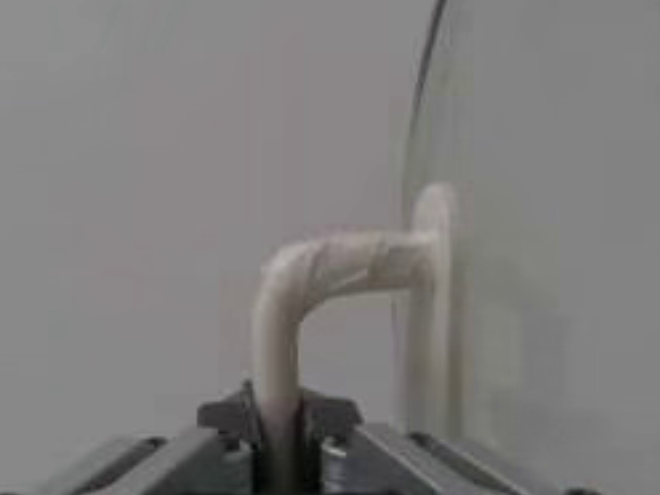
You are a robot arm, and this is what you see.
From the lens, the point at 147,373 is about 0.52 m away.
The point at 344,17 is at a depth of 0.52 m.
The point at 227,49 is at a depth of 0.51 m.
Seen from the camera, the point at 86,190 lies at a depth of 0.51 m.
From where the picture was taken, the point at 126,89 is about 0.51 m away.
